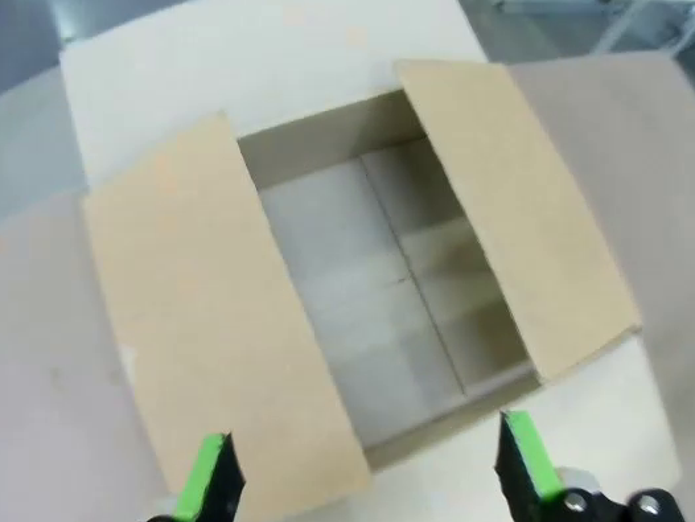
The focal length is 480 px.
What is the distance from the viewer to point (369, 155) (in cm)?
45.1

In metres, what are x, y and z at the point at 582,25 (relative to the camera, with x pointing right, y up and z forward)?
(0.956, 0.962, 1.629)

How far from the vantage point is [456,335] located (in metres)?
0.411

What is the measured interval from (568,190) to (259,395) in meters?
0.270

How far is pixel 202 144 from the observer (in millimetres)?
290

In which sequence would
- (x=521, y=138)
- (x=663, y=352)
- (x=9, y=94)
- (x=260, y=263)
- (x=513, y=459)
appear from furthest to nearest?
(x=9, y=94)
(x=663, y=352)
(x=521, y=138)
(x=260, y=263)
(x=513, y=459)

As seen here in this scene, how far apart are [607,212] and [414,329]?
26.1cm

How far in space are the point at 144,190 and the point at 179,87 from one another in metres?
0.091

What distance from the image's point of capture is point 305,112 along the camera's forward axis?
344mm

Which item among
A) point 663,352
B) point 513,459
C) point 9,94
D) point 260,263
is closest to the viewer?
point 513,459

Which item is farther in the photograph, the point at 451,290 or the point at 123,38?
the point at 451,290

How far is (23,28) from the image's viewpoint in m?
1.339

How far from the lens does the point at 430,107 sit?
0.317m

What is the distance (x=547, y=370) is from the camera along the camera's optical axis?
27.4 cm

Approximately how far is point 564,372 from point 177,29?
372 millimetres

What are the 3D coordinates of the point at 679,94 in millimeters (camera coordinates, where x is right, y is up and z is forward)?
(486, 248, 553)

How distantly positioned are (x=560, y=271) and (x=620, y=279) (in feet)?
0.232

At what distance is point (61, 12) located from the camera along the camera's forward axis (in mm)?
1363

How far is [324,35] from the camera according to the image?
352 millimetres

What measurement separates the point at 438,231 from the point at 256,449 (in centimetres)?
26.3

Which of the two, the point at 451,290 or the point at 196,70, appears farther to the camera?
the point at 451,290

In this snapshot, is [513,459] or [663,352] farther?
[663,352]

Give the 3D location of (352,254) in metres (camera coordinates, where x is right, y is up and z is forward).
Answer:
(0.004, 0.006, 0.422)
